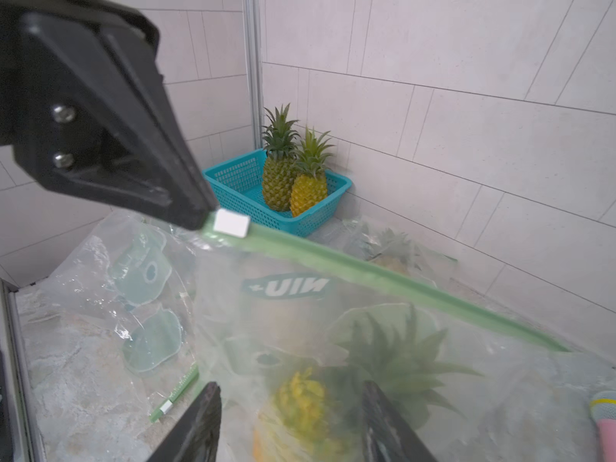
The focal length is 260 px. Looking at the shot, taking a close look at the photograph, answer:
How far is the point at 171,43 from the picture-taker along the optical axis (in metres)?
0.602

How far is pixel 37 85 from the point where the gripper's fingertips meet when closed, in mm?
147

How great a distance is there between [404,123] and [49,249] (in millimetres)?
847

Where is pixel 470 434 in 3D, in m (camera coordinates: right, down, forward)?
(0.224, 0.264, 0.363)

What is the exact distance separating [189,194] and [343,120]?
582mm

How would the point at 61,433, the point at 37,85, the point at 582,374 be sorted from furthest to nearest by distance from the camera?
the point at 582,374 > the point at 61,433 > the point at 37,85

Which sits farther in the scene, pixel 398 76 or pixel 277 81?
pixel 277 81

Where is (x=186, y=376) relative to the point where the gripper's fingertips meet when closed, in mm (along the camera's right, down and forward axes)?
(-183, 156, 289)

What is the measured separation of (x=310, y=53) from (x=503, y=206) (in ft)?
1.645

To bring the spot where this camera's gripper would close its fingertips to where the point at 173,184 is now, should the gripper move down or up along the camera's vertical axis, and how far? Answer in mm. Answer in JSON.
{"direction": "up", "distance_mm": 75}

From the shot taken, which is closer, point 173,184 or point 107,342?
point 173,184

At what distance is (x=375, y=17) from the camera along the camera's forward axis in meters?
0.508

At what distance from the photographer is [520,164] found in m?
0.457

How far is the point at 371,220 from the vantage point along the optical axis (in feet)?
2.282

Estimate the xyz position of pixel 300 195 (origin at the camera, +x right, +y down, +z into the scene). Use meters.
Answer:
(-0.021, -0.081, 0.648)

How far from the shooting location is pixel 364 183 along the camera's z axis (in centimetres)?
66.4

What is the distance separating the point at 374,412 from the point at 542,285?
23.30 inches

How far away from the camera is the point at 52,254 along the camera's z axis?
583 millimetres

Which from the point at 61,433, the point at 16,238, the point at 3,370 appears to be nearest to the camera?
the point at 61,433

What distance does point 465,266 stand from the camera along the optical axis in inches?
22.93

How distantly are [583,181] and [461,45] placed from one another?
0.263m

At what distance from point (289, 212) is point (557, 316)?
596 mm

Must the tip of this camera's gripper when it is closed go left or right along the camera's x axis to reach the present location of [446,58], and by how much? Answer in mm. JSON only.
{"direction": "right", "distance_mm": 234}

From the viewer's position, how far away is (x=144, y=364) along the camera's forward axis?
395 mm

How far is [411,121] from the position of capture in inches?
21.19

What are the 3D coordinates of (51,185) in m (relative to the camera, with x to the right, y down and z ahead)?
(-0.123, -0.020, 0.116)

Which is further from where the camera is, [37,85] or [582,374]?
[582,374]
